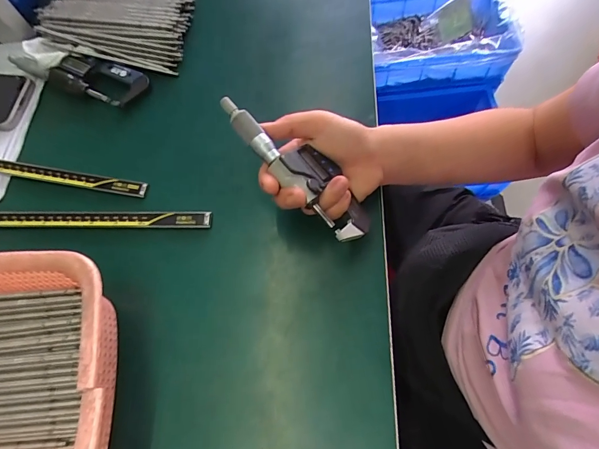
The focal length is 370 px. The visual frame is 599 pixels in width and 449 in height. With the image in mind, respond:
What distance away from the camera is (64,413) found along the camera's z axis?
0.28m

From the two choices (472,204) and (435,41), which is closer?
(472,204)

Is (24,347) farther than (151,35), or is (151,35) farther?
(151,35)

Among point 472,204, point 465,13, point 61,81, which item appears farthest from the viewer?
point 465,13

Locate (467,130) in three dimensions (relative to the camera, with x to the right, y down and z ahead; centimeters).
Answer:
(16.6, -9.3, 36.2)

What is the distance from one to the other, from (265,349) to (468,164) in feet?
0.87

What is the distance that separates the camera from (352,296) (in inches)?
12.50

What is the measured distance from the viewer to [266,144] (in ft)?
0.96

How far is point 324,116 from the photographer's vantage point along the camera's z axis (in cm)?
30.5

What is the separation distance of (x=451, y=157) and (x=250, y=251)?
0.22 meters

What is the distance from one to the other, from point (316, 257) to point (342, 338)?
0.241ft

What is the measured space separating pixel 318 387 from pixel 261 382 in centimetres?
4.8

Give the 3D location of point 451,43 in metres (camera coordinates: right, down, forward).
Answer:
(0.382, -0.453, 0.916)

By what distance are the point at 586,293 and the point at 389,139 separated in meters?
0.18

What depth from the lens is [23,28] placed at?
0.43m

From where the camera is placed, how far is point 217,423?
0.29 meters

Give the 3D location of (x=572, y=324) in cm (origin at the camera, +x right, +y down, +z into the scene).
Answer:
(16.6, 6.1, 22.3)

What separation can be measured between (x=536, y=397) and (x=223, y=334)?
9.32 inches

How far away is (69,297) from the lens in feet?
0.95

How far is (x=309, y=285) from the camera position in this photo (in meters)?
0.32

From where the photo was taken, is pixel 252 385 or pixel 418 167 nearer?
pixel 252 385

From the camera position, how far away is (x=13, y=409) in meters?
0.28

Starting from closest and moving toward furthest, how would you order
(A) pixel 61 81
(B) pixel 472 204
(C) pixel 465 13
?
(A) pixel 61 81, (B) pixel 472 204, (C) pixel 465 13
